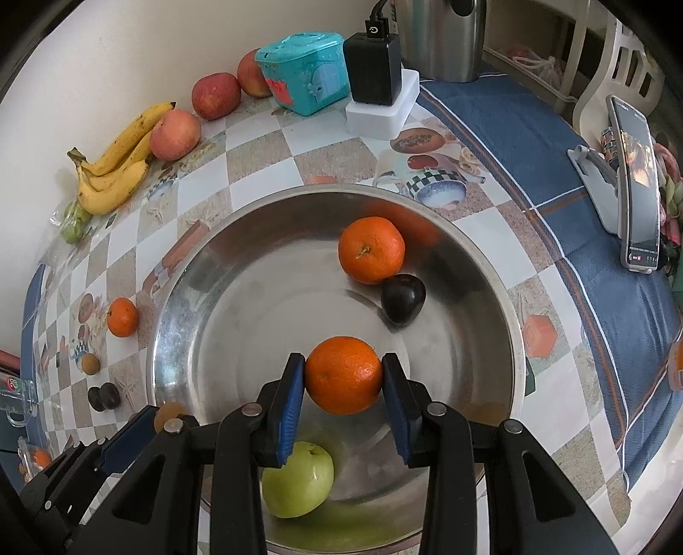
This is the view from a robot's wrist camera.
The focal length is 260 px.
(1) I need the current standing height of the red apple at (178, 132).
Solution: About 57 millimeters
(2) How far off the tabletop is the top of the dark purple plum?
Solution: About 24 millimeters
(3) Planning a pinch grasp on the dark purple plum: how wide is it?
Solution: About 25 millimeters
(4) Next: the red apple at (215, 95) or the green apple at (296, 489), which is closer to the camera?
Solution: The green apple
